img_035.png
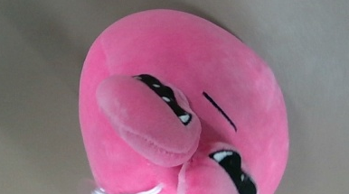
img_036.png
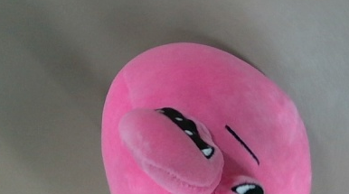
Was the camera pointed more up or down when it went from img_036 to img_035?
Down

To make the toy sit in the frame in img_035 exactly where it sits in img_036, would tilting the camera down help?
No

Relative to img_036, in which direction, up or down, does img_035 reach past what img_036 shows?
Down

